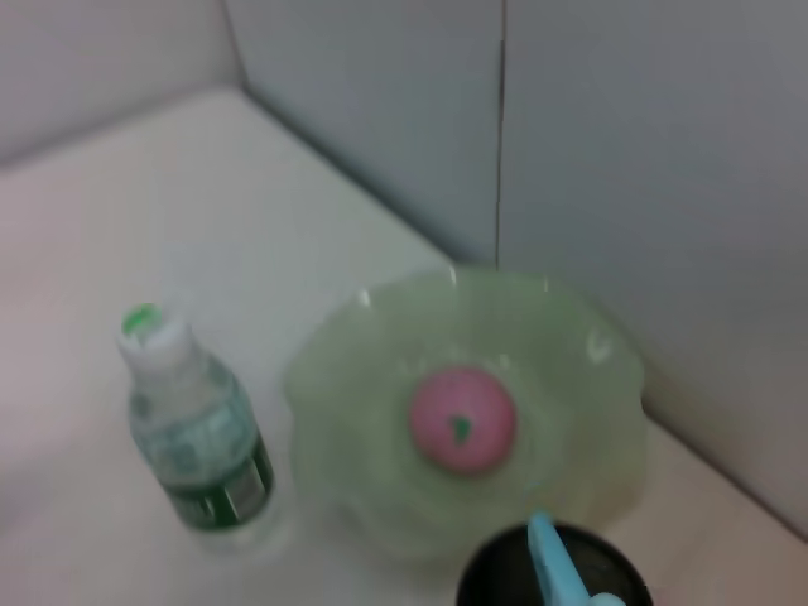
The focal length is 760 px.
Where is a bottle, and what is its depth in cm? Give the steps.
Location: (192, 422)
Edge pixels: (137, 446), (242, 388)
Apparent size = √((242 - 137)² + (446 - 388)²) = 120 px
True size ≈ 5.8 cm
Distance from the camera = focal length × true size / apparent size = 760 × 5.8 / 120 = 36.7 cm
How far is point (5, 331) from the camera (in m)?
0.591
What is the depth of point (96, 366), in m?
0.561
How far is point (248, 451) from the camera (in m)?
0.404
